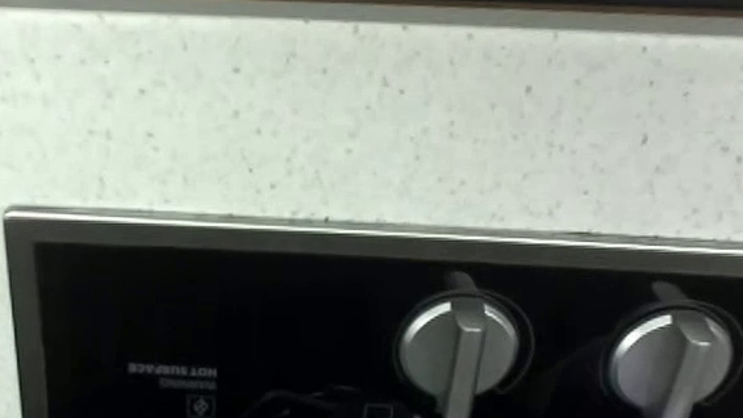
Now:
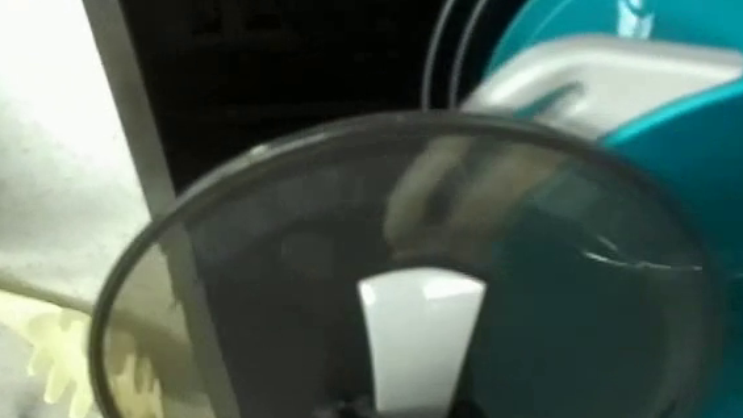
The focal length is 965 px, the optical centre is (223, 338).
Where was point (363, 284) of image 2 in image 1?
out of view
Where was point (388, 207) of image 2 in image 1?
out of view
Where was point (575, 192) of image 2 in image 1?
out of view
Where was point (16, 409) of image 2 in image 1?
out of view
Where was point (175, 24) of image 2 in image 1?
out of view
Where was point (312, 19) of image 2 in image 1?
out of view
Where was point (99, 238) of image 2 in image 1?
out of view
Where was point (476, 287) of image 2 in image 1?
out of view
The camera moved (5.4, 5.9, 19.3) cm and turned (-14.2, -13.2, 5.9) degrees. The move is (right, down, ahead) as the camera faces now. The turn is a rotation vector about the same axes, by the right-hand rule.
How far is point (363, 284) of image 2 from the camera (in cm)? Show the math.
Match in image 1: out of view, so can't triangulate
Depth by eye ≈ 16.1 cm
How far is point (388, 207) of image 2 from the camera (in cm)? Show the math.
Match in image 1: out of view, so can't triangulate
Depth by eye ≈ 15.0 cm
